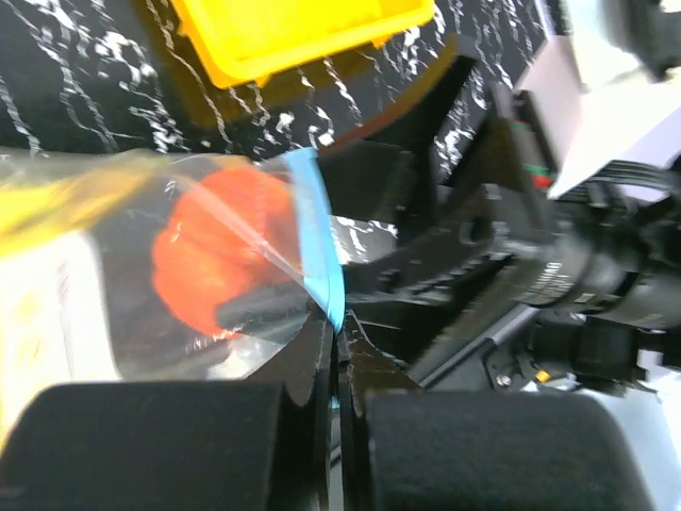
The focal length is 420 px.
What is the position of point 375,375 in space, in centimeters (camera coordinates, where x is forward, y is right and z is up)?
(8.7, 0.7, -2.4)

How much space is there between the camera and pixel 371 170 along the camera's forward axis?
0.207 m

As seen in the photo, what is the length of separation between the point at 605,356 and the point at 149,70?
52.7 cm

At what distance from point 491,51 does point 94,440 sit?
632 millimetres

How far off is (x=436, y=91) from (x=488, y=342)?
41.7 centimetres

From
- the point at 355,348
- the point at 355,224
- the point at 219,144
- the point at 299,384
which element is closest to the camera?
the point at 299,384

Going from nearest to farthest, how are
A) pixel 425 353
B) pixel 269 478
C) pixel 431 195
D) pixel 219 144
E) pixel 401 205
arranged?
1. pixel 269 478
2. pixel 425 353
3. pixel 431 195
4. pixel 401 205
5. pixel 219 144

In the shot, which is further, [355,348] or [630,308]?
[630,308]

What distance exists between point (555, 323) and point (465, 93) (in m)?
0.316

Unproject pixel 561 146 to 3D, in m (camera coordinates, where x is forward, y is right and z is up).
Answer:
(0.128, 0.068, 0.035)

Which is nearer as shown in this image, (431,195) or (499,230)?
(499,230)

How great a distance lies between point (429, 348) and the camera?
14.9 centimetres

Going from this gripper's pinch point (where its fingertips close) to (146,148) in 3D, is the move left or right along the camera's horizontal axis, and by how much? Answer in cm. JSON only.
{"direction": "left", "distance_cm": 16.0}

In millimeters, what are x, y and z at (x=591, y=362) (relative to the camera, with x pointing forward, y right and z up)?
(457, 277, -115)

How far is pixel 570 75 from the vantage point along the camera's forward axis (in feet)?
0.411

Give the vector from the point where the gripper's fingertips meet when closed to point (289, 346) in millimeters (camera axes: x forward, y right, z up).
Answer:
(-45, -11, -2)

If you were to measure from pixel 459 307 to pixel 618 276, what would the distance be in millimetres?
77

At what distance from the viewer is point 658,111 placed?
0.116 meters

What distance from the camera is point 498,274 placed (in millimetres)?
113

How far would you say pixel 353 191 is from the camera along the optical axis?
0.711 ft

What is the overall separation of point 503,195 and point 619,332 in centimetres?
42.5

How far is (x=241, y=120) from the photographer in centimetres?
38.0

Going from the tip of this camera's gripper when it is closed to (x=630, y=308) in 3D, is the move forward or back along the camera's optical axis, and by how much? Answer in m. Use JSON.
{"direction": "forward", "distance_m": 0.019}

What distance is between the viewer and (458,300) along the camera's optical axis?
130mm

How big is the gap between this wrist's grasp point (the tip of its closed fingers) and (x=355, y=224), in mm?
292

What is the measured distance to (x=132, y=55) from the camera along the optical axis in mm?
338

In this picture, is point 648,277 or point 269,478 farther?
point 648,277
